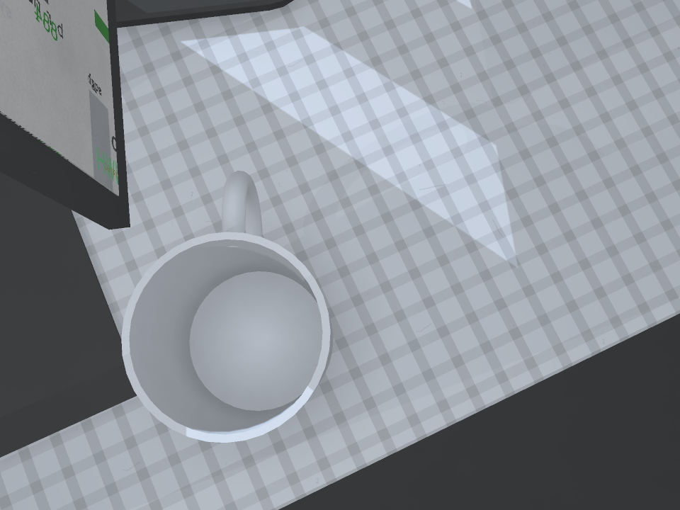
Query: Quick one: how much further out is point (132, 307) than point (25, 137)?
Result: By about 7.8 centimeters.
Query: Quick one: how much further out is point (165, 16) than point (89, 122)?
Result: By about 15.1 centimeters.
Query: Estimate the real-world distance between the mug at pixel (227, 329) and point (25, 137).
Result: Just about 18.2 centimeters.
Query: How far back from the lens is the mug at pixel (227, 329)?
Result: I'd estimate 31.3 centimeters.
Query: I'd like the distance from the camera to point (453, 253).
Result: About 32.4 centimeters.
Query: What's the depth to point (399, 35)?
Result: The camera is 34.6 centimeters from point (399, 35).
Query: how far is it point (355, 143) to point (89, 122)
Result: I'd say 17.3 centimeters.
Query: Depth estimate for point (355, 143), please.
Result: About 33.5 centimeters.
